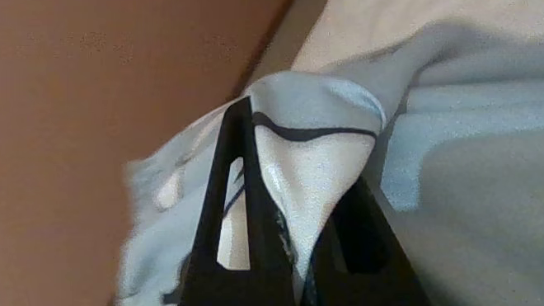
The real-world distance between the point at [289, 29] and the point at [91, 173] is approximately 3.2 feet.
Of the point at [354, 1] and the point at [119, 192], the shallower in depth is the point at [354, 1].
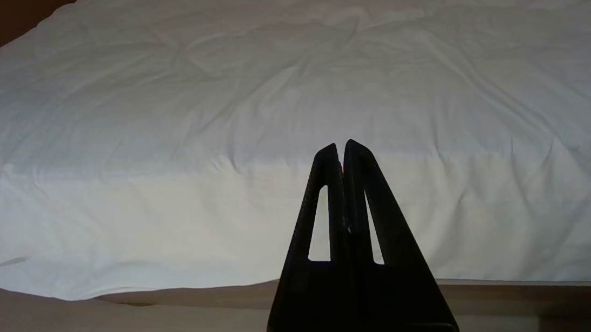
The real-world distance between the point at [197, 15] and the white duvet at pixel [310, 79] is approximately 1.3 feet.
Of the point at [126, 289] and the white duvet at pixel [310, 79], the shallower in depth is the white duvet at pixel [310, 79].
